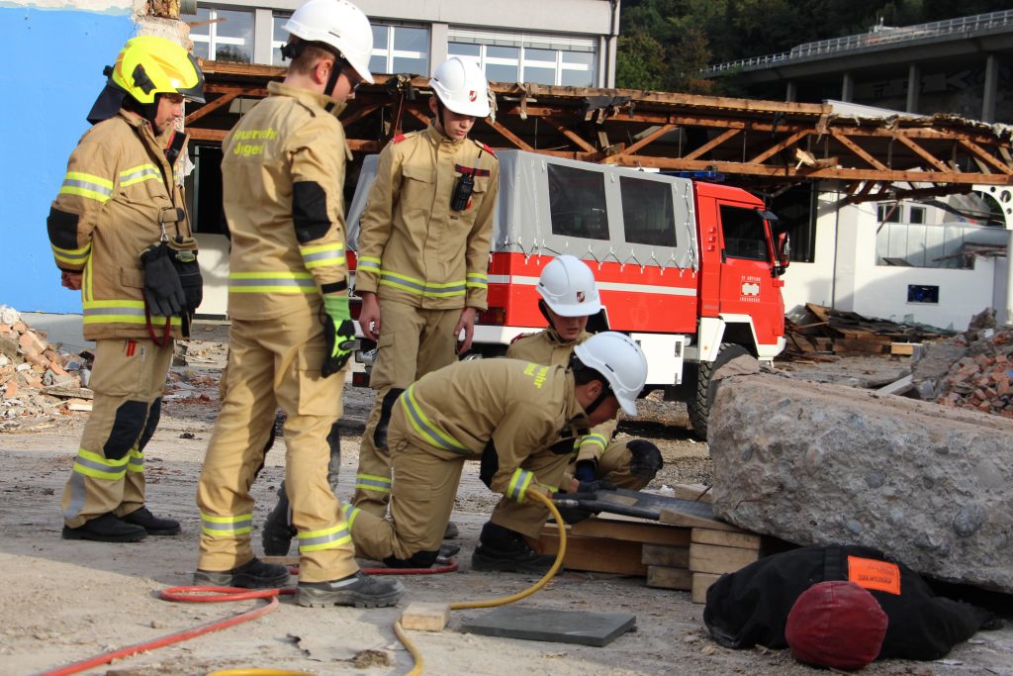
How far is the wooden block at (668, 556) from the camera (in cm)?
488.3
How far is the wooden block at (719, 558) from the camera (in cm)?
457.8
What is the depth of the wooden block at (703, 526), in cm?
465.2
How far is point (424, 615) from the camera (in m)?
3.840
